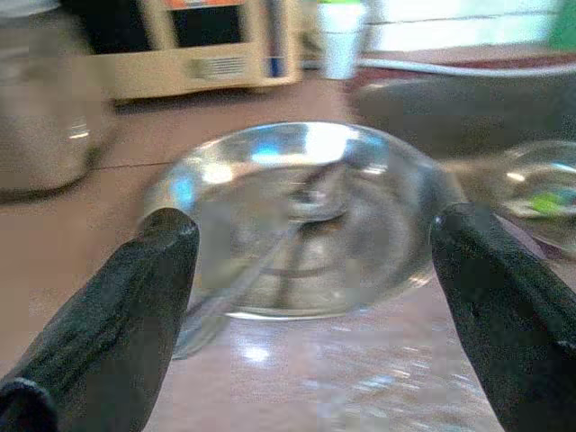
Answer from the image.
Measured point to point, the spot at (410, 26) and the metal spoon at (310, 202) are 384 millimetres apart.
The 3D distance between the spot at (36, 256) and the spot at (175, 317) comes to 201 millimetres.
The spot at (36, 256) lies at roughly 229 millimetres from the camera.
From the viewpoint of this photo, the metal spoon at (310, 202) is 254 millimetres away.
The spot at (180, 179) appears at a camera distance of 234 millimetres.
